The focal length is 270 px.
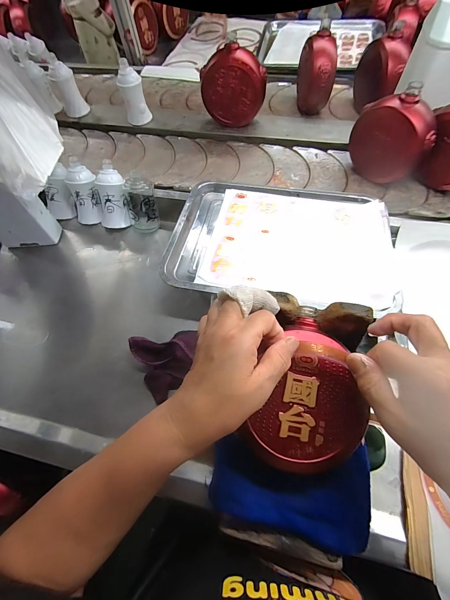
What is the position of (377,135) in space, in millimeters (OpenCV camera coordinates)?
(280, -301, 497)

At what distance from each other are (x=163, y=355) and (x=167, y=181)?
384mm

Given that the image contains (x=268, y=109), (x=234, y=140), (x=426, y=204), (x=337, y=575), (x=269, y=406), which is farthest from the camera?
(x=268, y=109)

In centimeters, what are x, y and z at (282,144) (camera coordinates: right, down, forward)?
(13.1, -35.7, 62.4)

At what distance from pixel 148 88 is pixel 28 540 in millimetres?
976

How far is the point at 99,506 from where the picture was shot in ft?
0.686

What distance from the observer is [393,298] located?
370 millimetres

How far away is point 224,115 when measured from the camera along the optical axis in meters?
0.623

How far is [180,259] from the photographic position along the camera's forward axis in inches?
17.07

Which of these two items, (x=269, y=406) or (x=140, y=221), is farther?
(x=140, y=221)

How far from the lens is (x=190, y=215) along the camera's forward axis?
1.568 ft

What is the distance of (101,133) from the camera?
696mm

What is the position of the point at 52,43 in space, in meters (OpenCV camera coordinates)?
(-0.708, -1.052, 1.113)

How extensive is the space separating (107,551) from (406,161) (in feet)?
2.202

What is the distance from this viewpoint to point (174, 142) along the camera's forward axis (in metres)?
0.659

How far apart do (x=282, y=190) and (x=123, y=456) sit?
1.557 ft

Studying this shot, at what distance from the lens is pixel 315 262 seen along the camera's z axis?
435 mm

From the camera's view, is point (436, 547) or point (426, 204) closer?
point (436, 547)

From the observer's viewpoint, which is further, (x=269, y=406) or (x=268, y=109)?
(x=268, y=109)

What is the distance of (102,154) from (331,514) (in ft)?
2.573

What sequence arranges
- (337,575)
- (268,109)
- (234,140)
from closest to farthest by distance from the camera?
(337,575) → (234,140) → (268,109)

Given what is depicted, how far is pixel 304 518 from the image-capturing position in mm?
264

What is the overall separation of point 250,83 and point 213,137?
0.434 feet
